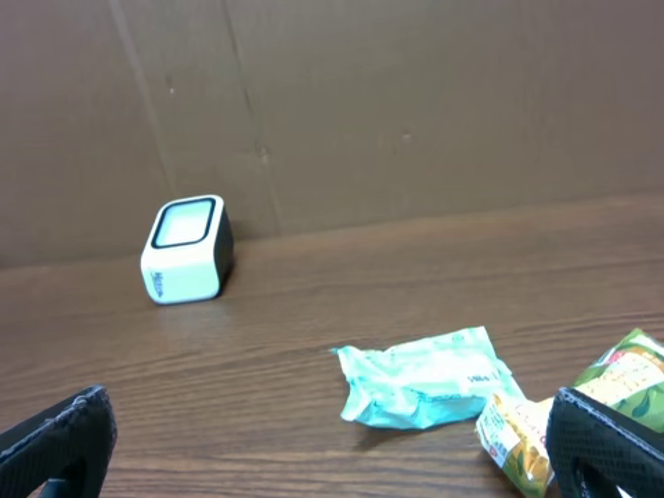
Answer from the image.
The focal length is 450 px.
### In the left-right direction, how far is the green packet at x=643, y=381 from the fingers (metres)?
0.178 metres to the right.

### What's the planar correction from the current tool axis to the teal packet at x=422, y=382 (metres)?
0.066 metres to the right, 0.148 metres down.

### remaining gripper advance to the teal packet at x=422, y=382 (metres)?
Around 0.177 metres.

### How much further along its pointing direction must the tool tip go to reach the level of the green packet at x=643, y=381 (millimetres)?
Around 127 millimetres.

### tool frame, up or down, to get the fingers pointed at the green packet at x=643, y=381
Down.

